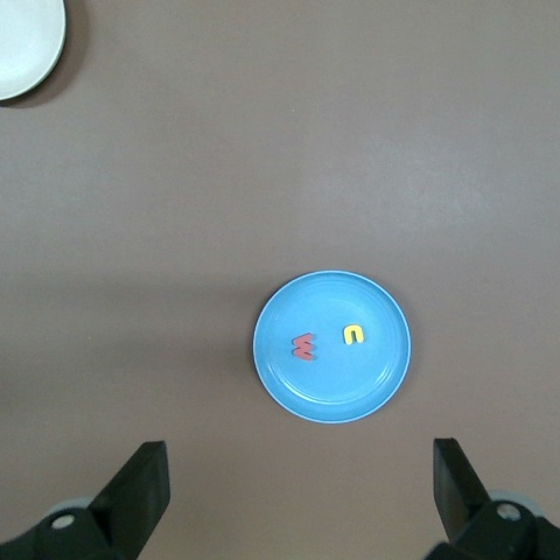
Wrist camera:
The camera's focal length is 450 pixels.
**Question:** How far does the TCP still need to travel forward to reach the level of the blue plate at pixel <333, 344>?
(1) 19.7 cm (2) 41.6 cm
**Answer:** 2

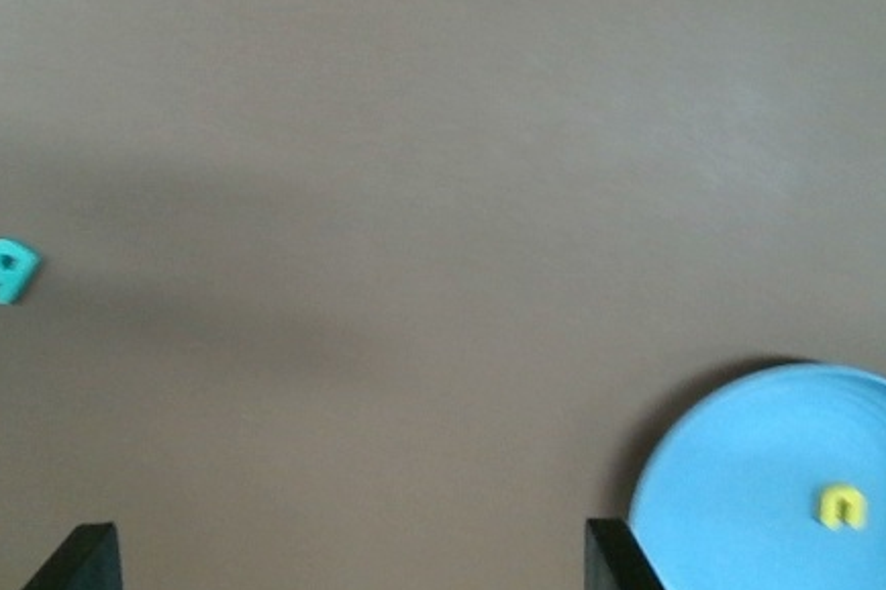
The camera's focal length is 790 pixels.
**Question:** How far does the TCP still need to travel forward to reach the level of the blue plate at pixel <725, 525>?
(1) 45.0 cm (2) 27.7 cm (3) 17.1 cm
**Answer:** 2

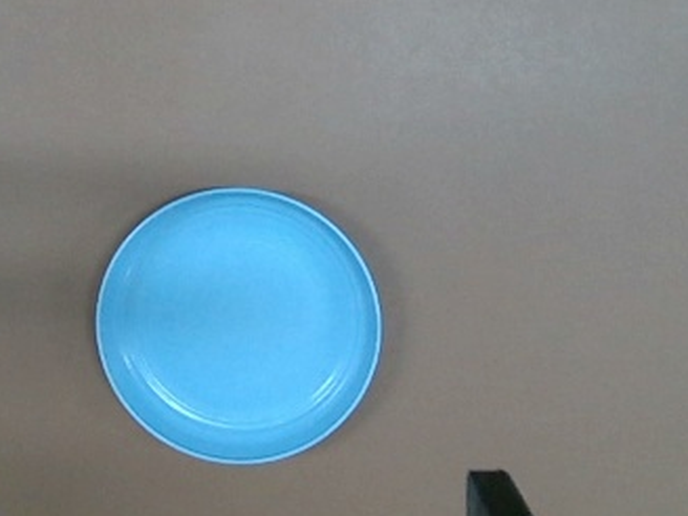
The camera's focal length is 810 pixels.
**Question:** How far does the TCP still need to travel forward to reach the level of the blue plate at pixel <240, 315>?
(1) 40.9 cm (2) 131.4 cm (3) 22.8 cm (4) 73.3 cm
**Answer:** 1

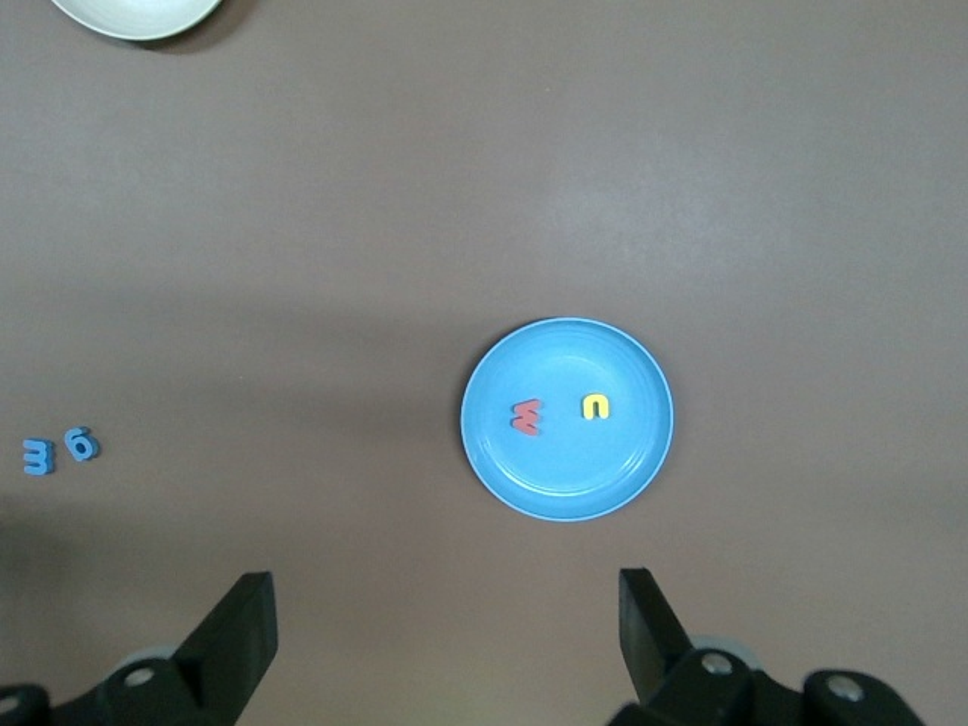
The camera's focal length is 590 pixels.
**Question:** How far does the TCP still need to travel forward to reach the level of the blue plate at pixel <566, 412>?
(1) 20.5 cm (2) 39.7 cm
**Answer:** 2

